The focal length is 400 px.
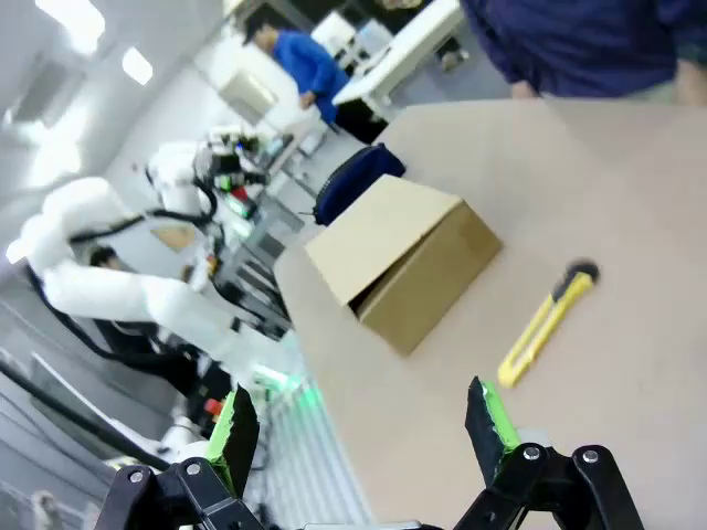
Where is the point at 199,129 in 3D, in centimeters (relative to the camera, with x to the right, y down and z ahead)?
(-231.8, -217.1, 547.4)

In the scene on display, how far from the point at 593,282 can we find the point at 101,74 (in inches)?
158.25

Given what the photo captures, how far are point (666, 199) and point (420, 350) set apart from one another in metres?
0.33

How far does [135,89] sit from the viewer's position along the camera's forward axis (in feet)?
13.44

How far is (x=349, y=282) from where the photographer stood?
469mm

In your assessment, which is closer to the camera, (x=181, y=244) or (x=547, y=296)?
(x=547, y=296)

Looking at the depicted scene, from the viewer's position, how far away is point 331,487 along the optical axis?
64.8cm

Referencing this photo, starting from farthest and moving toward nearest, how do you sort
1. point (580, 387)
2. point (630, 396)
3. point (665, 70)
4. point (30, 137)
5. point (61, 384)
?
point (30, 137), point (61, 384), point (665, 70), point (580, 387), point (630, 396)

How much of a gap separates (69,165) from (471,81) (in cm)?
416.4

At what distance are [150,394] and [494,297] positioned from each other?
4.30 m

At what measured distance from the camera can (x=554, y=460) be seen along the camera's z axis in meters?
0.10

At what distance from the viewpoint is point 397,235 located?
0.48 meters

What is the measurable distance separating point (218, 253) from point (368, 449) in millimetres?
2242

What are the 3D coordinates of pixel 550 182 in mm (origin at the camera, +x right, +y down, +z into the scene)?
(250, -117, 463)

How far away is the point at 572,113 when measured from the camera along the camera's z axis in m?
0.50

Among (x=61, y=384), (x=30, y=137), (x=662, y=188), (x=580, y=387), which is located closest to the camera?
(x=580, y=387)

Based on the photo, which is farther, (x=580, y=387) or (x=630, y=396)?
(x=580, y=387)

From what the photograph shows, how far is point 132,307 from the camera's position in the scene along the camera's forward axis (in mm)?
770

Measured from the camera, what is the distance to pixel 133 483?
9.5 cm

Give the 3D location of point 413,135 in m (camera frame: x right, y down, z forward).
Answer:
(0.140, -0.329, 0.907)

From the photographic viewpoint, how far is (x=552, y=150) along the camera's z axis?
1.617 feet

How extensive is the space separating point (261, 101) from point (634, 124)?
19.870 ft

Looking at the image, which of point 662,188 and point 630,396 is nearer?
point 630,396
